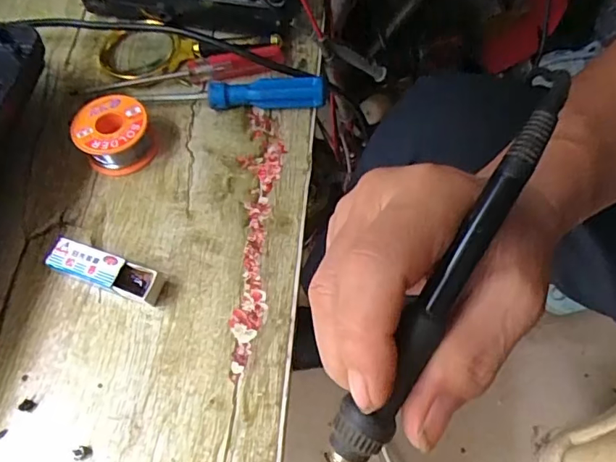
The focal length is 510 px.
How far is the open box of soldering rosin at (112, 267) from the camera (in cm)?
33.1
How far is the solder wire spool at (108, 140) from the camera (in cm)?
37.8
